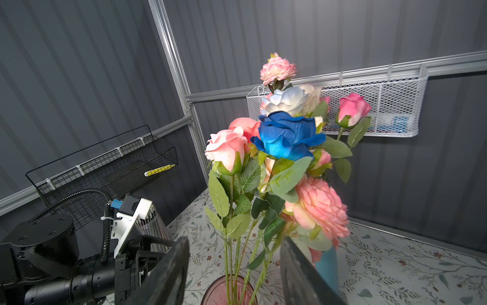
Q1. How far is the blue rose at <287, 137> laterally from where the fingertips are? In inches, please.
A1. 2.0 inches to the right.

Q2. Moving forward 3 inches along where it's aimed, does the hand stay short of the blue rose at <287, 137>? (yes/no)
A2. Yes.

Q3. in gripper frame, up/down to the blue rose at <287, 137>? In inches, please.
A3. 0.9 inches up.

